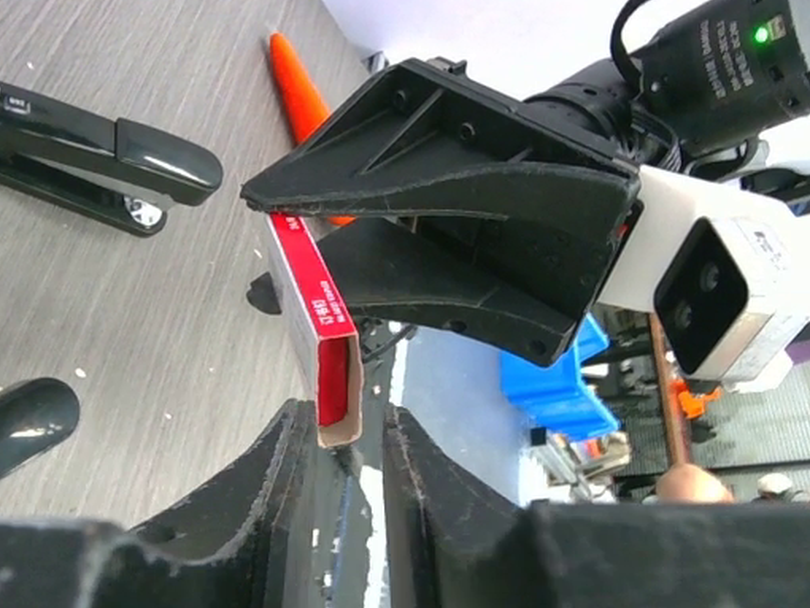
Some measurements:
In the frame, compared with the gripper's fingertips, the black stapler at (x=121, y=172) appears higher.
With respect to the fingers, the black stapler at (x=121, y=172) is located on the left.
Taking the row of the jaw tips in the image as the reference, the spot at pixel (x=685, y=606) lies below it.
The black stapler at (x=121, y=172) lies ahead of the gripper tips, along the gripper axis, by 19 cm.
